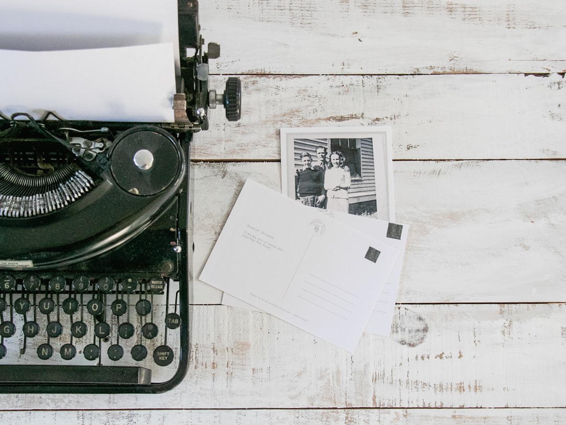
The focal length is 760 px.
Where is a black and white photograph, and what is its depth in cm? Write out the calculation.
Position in the image: (339, 169)
Edges: (282, 153), (393, 184)
Apparent size = sqrt((393 - 282)^2 + (184 - 153)^2) = 115 px
Real size ≈ 10.4 cm
Distance from the camera = focal length * real size / apparent size = 760 * 10.4 / 115 = 68.7 cm
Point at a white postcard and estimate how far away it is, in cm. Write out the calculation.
Position in the image: (299, 264)
Edges: (223, 229), (374, 300)
Apparent size = sqrt((374 - 223)^2 + (300 - 229)^2) = 167 px
Real size ≈ 14.9 cm
Distance from the camera = focal length * real size / apparent size = 760 * 14.9 / 167 = 67.8 cm
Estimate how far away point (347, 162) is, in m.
0.683
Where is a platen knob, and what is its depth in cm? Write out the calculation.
Position in the image: (228, 98)
Edges: (228, 120), (230, 76)
Apparent size = sqrt((230 - 228)^2 + (120 - 76)^2) = 44 px
Real size ≈ 3.2 cm
Distance from the camera = focal length * real size / apparent size = 760 * 3.2 / 44 = 55.3 cm
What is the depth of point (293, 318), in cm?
67.0
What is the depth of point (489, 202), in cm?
68.8
